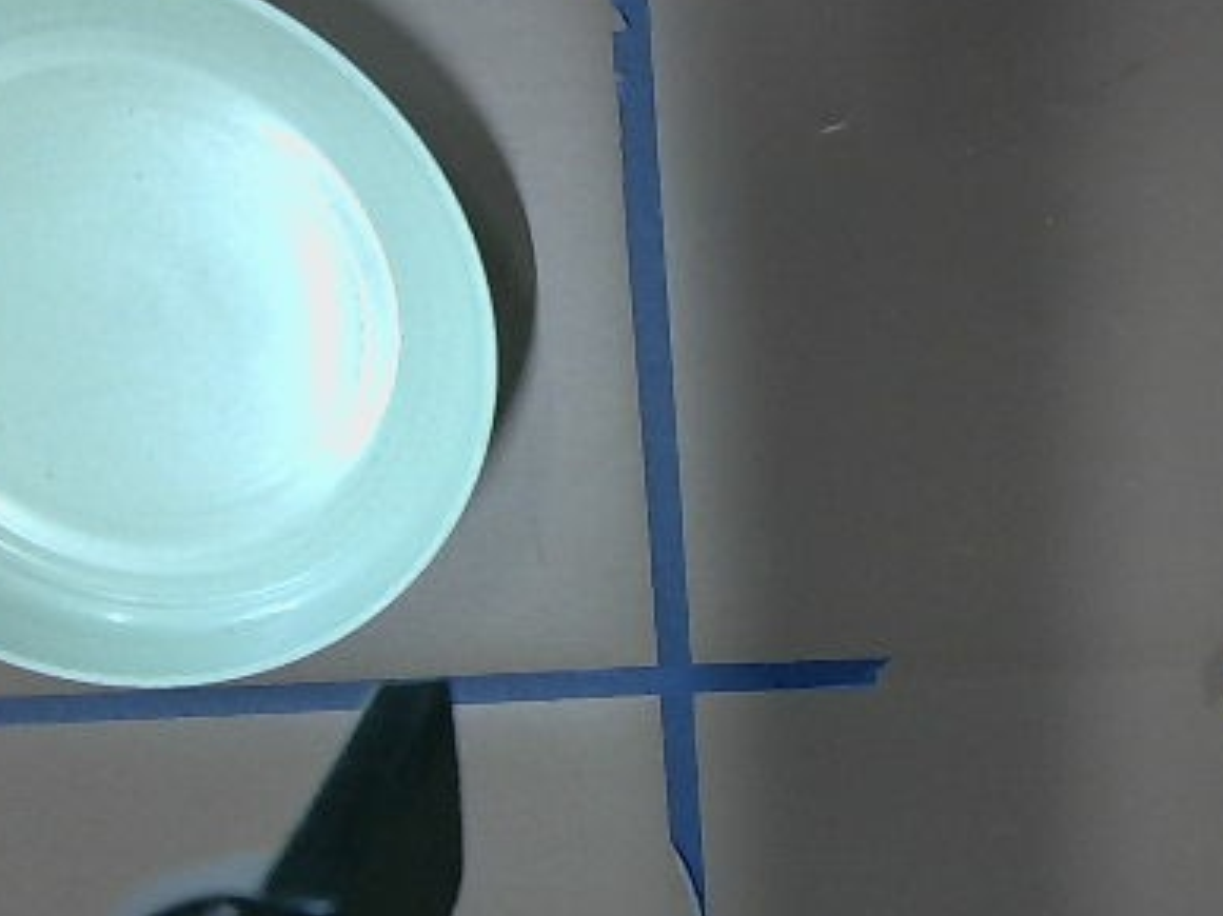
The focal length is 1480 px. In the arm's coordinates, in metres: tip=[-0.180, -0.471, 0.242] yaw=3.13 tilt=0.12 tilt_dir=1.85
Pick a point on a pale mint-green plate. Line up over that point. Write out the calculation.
Pale mint-green plate: at (127, 345)
Going straight down, the gripper lands at: (819, 208)
Error right in the image ≈ -0.186 m
Error up in the image ≈ -0.033 m
Image right, in the arm's axes = (cos(yaw), sin(yaw)) = (cos(3.13), sin(3.13)) = (-1.000, 0.012)
Image up, in the arm's axes = (-sin(yaw), cos(yaw)) = (-0.012, -1.000)
Move = error right × image right + error up × image up = -0.186 × (-1.000, 0.012) + (-0.033) × (-0.012, -1.000) = (0.186, 0.031) m
New position = tip + move = (-0.180, -0.471) + (0.186, 0.031) = (0.006, -0.440) m
Distance to move = √(0.186² + 0.031²) = 0.189 m
Lined up before the move (within 0.02 m)? 0.189 ≥ 0.02, so no
